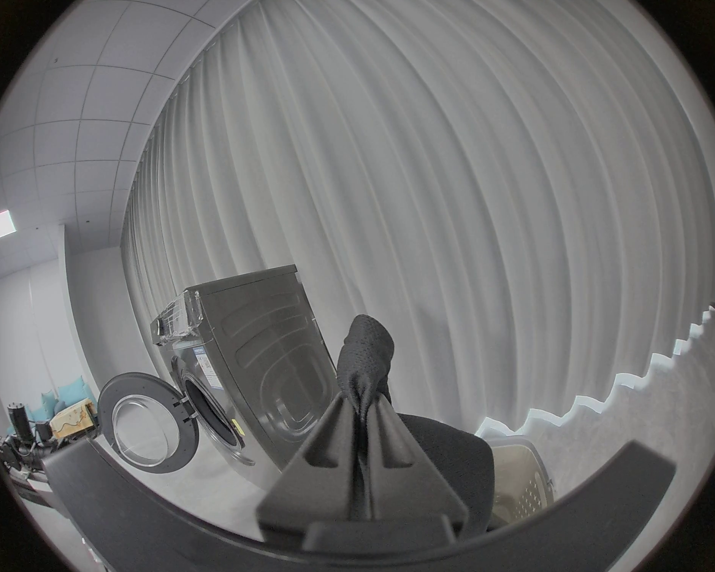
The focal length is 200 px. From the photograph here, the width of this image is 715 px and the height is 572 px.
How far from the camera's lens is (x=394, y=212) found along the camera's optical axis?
1.806 ft

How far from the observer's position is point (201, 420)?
0.580m

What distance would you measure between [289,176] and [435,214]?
52.9cm

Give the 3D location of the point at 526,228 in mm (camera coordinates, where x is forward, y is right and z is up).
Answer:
(405, 438, 150)

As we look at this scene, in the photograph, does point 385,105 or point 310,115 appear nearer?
point 385,105

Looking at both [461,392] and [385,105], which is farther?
[461,392]

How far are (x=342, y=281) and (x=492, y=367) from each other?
22.94 inches

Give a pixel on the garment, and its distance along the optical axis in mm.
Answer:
(365,360), 86 mm

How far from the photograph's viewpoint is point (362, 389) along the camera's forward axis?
3.07 inches

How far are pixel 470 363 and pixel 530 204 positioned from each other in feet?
1.587

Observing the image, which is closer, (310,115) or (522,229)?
(522,229)

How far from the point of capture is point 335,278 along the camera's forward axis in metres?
0.706

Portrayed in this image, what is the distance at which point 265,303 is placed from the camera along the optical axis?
53.1 centimetres

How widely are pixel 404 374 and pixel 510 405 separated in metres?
0.394

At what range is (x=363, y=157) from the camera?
0.543 meters

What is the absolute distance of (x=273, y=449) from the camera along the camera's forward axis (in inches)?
15.28

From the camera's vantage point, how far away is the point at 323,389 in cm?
63.1

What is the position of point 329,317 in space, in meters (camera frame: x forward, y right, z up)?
(0.715, -0.101, -0.117)
